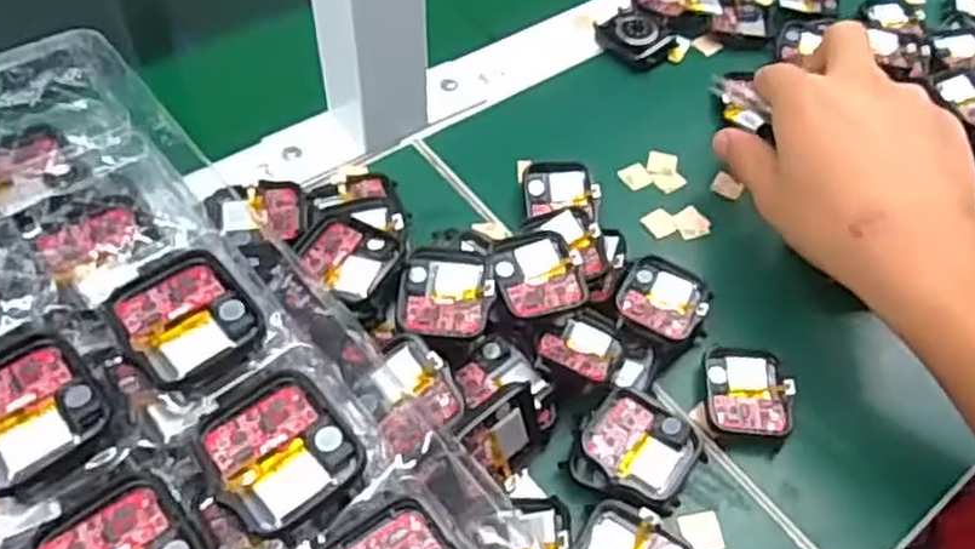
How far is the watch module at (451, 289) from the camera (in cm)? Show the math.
Endpoints: (397, 294), (495, 294)
Physical size ≈ 4.0 cm
Size in pixels = 495 − 397 = 98 px
Focal length ≈ 850 px
Distance from the camera = focal length × physical size / size in pixels = 850 × 4.0 / 98 = 34.7 cm
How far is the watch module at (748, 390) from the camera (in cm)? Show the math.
Endpoints: (748, 350), (748, 441)
Physical size ≈ 4.0 cm
Size in pixels = 441 − 350 = 91 px
Distance from the camera = focal length × physical size / size in pixels = 850 × 4.0 / 91 = 37.4 cm
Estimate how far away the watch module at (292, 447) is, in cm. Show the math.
Endpoints: (220, 499), (337, 415)
Physical size ≈ 4.1 cm
Size in pixels = √((337 − 220)² + (499 − 415)²) = 144 px
Distance from the camera = focal length × physical size / size in pixels = 850 × 4.1 / 144 = 24.2 cm
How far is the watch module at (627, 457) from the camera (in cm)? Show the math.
Endpoints: (580, 424), (688, 479)
Physical size ≈ 4.9 cm
Size in pixels = √((688 − 580)² + (479 − 424)²) = 121 px
Distance from the camera = focal length × physical size / size in pixels = 850 × 4.9 / 121 = 34.4 cm
